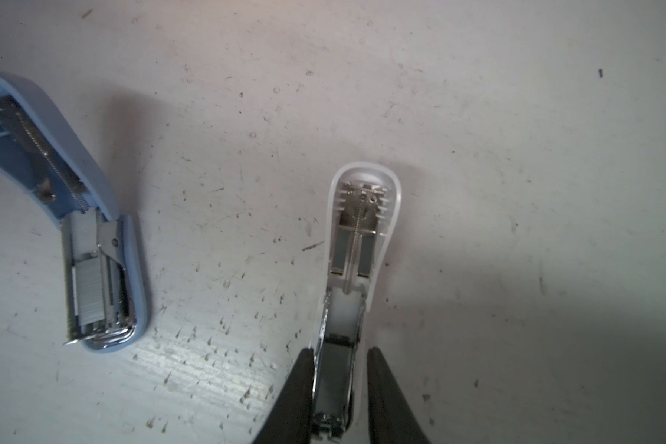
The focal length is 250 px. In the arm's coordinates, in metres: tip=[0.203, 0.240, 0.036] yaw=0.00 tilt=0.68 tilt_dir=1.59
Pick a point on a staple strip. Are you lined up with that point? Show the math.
Staple strip: pixel (88, 287)
Where the gripper would land if it went straight down: (338, 350)
Offset right in the image ≈ -0.106 m
Offset up in the image ≈ 0.025 m
Image right, in the arm's axes = (cos(yaw), sin(yaw)) = (cos(0.00), sin(0.00)) = (1.000, 0.000)
Image up, in the arm's axes = (-sin(yaw), cos(yaw)) = (0.000, 1.000)
Move = offset right · image right + offset up · image up = -0.106 · (1.000, 0.000) + 0.025 · (0.000, 1.000) = (-0.106, 0.025) m
Target = tip + move = (0.203, 0.240) + (-0.106, 0.025) = (0.097, 0.265) m
Distance to move = √((-0.106)² + 0.025²) = 0.109 m
Lined up (within 0.02 m)? 0.109 ≥ 0.02, so no
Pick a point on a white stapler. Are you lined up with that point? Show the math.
White stapler: pixel (356, 246)
Where the gripper would land if it went straight down: (338, 350)
Offset right in the image ≈ 0.008 m
Offset up in the image ≈ 0.041 m
Image right, in the arm's axes = (cos(yaw), sin(yaw)) = (cos(0.00), sin(0.00)) = (1.000, 0.000)
Image up, in the arm's axes = (-sin(yaw), cos(yaw)) = (0.000, 1.000)
Move = offset right · image right + offset up · image up = 0.008 · (1.000, 0.000) + 0.041 · (0.000, 1.000) = (0.008, 0.041) m
Target = tip + move = (0.203, 0.240) + (0.008, 0.041) = (0.211, 0.281) m
Distance to move = √(0.008² + 0.041²) = 0.042 m
Lined up (within 0.02 m)? 0.042 ≥ 0.02, so no
